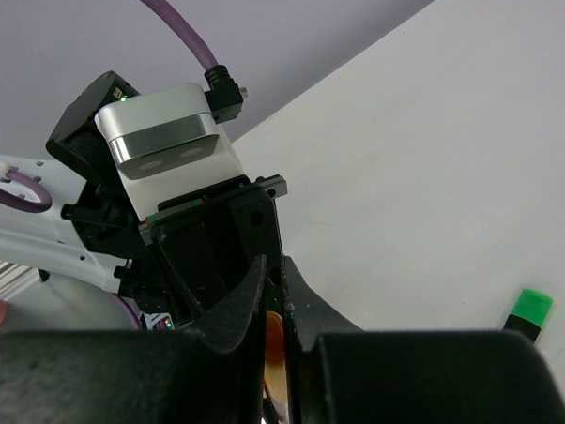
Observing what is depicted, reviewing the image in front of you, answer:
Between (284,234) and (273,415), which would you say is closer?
(273,415)

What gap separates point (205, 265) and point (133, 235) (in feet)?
0.467

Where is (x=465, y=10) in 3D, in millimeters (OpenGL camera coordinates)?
(323, 355, -646)

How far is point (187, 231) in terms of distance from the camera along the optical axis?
0.556 feet

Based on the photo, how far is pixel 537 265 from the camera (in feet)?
1.264

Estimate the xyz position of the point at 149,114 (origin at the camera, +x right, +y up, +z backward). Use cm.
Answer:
(-5.0, 3.7, -13.8)

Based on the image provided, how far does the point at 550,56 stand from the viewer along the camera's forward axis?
526mm

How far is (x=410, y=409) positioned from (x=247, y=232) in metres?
0.151

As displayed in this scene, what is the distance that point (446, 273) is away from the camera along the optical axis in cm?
41.5

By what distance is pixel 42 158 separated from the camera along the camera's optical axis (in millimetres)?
595

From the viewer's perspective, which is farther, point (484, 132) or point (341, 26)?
point (341, 26)

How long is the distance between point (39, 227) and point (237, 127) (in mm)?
467

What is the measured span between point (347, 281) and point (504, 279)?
169 mm

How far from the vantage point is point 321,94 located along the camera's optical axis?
666mm

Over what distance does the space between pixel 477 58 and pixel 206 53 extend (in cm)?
56.2

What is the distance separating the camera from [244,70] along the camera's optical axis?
669mm

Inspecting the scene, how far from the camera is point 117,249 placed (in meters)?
0.312

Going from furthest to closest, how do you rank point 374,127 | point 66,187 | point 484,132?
point 374,127 → point 484,132 → point 66,187

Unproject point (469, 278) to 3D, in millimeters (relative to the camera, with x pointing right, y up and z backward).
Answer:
(206, -73, -403)

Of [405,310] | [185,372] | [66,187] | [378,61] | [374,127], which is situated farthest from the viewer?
[378,61]

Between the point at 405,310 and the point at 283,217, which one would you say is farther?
the point at 283,217

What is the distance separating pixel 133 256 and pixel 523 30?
65.1cm

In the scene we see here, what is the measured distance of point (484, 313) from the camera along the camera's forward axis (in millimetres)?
379
